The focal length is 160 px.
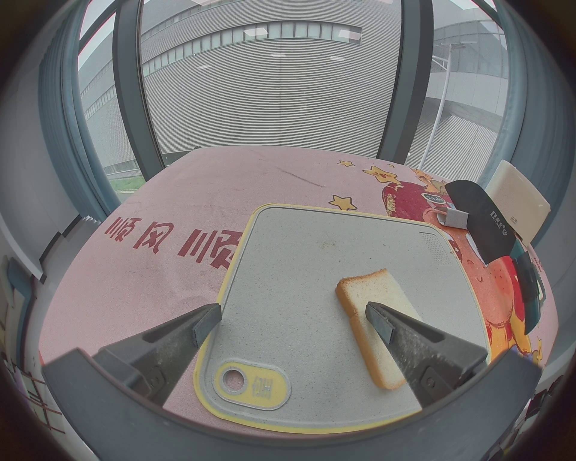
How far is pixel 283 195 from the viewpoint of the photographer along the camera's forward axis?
0.222 meters

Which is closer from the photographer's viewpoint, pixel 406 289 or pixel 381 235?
pixel 406 289

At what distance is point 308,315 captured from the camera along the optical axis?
0.103 meters

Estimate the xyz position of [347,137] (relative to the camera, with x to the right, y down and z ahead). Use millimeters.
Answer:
(265, -433, 615)

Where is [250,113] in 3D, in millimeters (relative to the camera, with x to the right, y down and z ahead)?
(-172, -539, 595)

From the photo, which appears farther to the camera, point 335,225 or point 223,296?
point 335,225

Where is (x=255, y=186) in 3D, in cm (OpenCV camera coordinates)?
(-5.3, -7.5, 24.2)

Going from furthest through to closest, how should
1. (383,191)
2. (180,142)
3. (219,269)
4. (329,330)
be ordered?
(180,142) > (383,191) > (219,269) > (329,330)

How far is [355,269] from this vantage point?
0.131 metres

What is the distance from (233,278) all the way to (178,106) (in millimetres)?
985

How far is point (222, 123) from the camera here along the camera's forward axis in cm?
63.2

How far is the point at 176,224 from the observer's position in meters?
0.173

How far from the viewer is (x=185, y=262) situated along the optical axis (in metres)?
0.135

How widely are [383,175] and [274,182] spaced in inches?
9.61

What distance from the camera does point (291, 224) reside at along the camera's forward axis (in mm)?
174

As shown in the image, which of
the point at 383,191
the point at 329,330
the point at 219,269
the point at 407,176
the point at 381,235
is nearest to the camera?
the point at 329,330

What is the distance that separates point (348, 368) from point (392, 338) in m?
0.036

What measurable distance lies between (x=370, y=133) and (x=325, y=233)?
706 mm

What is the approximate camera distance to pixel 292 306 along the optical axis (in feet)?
0.352

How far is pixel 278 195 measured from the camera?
0.726 ft

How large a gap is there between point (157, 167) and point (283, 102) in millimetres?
920

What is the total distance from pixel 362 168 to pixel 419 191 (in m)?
0.135

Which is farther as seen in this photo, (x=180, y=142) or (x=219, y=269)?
(x=180, y=142)
